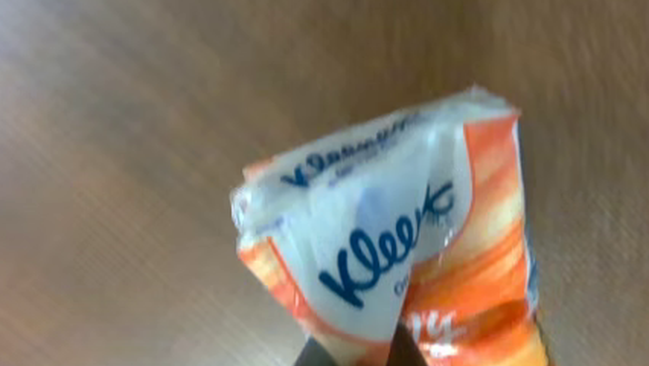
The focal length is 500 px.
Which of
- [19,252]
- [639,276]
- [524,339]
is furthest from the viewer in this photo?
[19,252]

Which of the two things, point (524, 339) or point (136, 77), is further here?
point (136, 77)

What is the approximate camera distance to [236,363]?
16.0 cm

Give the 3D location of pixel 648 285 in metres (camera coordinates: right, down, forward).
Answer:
(0.093, 0.030, 0.135)

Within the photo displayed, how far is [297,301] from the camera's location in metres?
0.080

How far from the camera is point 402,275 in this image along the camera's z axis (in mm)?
84

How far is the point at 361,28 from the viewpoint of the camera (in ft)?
0.406

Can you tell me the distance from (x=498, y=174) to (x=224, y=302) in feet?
0.302

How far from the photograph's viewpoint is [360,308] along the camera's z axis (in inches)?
3.12

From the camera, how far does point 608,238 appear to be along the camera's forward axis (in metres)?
0.133

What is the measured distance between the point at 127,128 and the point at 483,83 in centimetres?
9.7

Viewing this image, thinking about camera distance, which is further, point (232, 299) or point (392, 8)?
point (232, 299)

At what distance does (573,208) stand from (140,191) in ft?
0.399

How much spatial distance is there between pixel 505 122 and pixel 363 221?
0.140ft

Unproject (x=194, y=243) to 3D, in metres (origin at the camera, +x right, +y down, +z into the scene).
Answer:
(-0.038, 0.017, 0.148)

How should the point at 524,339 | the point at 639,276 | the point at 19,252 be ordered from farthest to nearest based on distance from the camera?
the point at 19,252 > the point at 639,276 > the point at 524,339

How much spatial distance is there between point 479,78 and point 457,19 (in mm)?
16

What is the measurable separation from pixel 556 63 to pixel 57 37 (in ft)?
0.429

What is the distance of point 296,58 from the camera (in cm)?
12.8

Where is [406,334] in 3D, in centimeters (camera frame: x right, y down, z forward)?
(1.4, 2.6, 8.6)

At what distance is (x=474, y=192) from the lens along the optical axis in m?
0.102

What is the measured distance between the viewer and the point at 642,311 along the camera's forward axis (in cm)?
13.8

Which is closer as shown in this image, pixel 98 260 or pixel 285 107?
pixel 285 107
